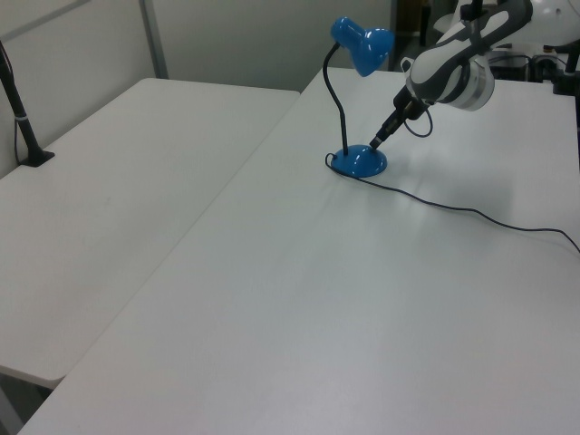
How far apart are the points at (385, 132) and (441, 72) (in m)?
0.259
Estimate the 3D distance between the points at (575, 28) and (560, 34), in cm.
2.3
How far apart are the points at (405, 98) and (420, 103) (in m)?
0.037
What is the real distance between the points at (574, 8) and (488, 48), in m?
0.144
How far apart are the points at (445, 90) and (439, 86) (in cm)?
2.1
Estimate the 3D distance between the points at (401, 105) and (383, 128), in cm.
6.3
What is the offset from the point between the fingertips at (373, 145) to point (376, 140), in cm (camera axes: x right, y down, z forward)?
0.3, -1.0, -2.6
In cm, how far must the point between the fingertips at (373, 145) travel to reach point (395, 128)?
8.6
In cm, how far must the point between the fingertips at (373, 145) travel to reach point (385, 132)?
9.6
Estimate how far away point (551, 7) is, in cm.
91.8
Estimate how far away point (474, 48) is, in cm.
99.1
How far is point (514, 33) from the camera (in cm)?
95.3
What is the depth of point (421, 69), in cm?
106.2
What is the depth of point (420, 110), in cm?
124.3
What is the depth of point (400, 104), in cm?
125.1
